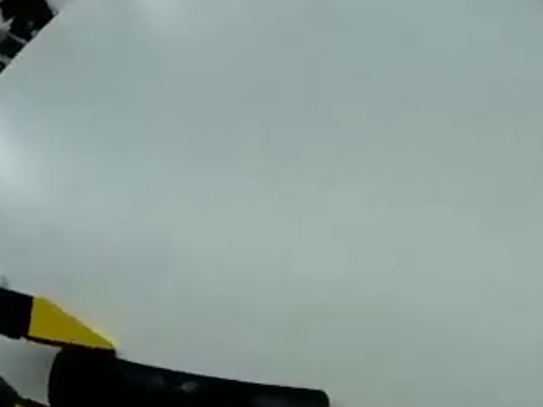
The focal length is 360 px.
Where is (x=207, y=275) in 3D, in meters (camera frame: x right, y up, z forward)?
(-0.033, -0.036, 0.177)

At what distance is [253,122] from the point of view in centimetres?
23.0

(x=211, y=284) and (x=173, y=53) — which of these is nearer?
(x=211, y=284)

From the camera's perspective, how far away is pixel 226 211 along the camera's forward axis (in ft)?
0.64

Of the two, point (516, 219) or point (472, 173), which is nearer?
point (516, 219)

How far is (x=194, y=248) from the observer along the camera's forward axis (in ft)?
0.62

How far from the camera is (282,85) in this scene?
24.3 cm

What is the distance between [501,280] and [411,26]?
0.701ft

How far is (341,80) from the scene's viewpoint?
231mm

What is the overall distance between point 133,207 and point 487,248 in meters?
0.21

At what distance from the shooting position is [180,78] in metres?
0.29

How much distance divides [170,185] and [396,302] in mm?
151

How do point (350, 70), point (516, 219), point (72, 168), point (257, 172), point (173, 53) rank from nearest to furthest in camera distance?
1. point (516, 219)
2. point (257, 172)
3. point (350, 70)
4. point (72, 168)
5. point (173, 53)

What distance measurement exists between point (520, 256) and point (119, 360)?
198mm

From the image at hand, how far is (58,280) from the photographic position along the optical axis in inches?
8.23

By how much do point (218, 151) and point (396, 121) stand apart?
0.11 metres

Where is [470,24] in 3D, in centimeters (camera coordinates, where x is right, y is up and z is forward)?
(16.0, 15.4, 23.6)

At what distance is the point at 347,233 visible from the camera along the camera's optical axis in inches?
6.60

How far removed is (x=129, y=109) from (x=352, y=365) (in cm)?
26.9

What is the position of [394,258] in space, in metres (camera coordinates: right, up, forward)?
(0.056, -0.024, 0.154)

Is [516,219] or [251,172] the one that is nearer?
[516,219]

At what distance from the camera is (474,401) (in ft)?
0.36

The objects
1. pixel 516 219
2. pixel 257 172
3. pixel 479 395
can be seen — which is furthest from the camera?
pixel 257 172
